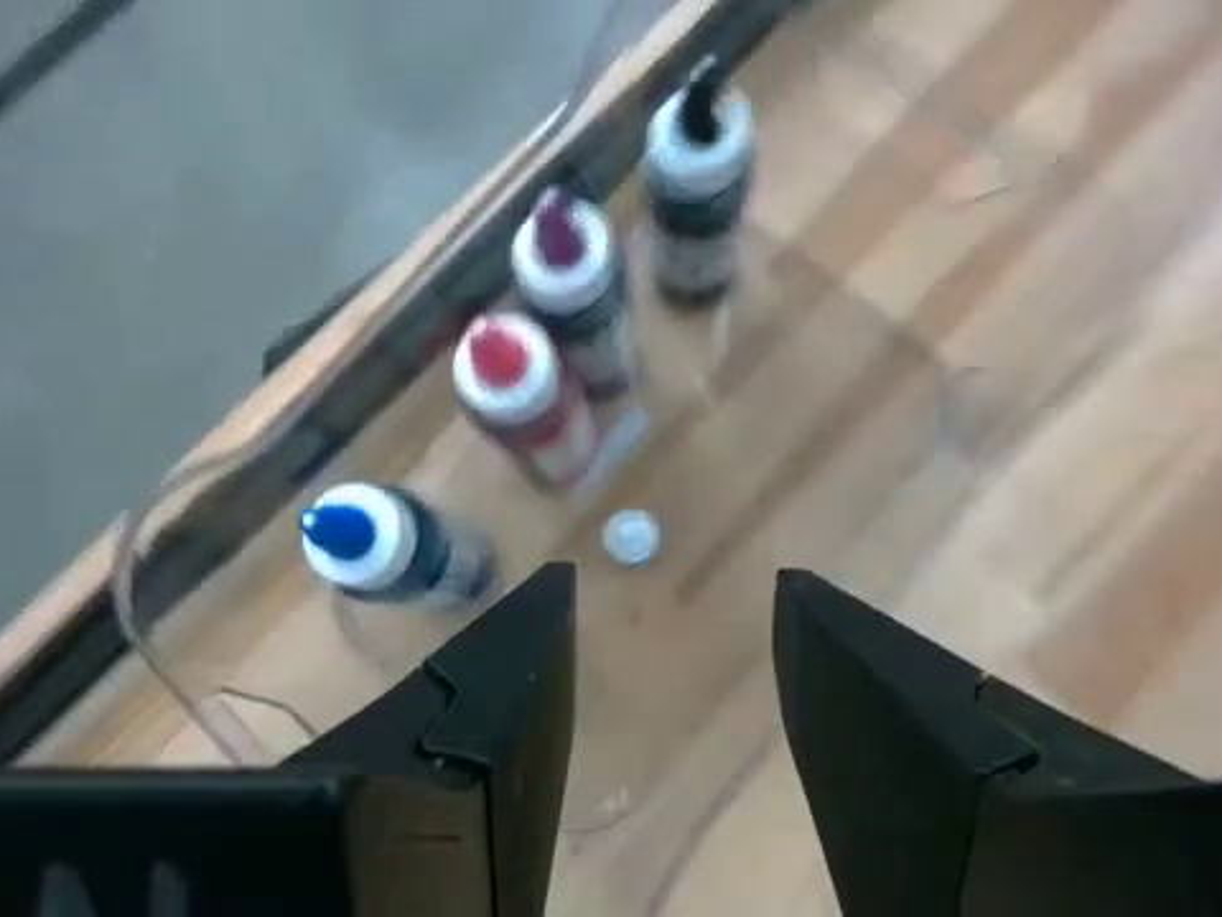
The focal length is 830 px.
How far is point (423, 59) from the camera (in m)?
1.348
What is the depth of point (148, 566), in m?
0.322
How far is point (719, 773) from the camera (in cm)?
29.3
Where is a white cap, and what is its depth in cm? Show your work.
Pixel: (357, 510)
Opposite edges: (318, 496), (399, 577)
Span in the image = sqrt((399 - 318)^2 + (577 - 496)^2) = 115 px
Actual span ≈ 3.1 cm
Distance from the camera = focal length * actual span / span in the image = 830 * 3.1 / 115 = 22.4 cm
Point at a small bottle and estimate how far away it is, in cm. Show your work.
Pixel: (701, 126)
Opposite edges: (647, 183), (749, 183)
Span in the image = 749 - 647 = 102 px
Actual span ≈ 3.2 cm
Distance from the camera = focal length * actual span / span in the image = 830 * 3.2 / 102 = 26.0 cm
